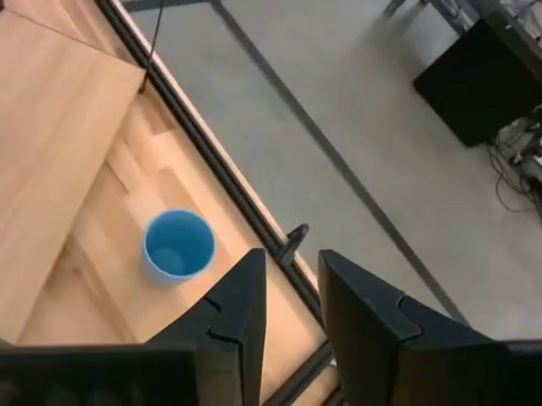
How far does the light-blue cup sit to either side of the jaws? Tell me briefly.

Probably 124 mm left.

Tell me the distance between the camera and the light-blue cup. Tell me briefly.

I'd estimate 472 mm.

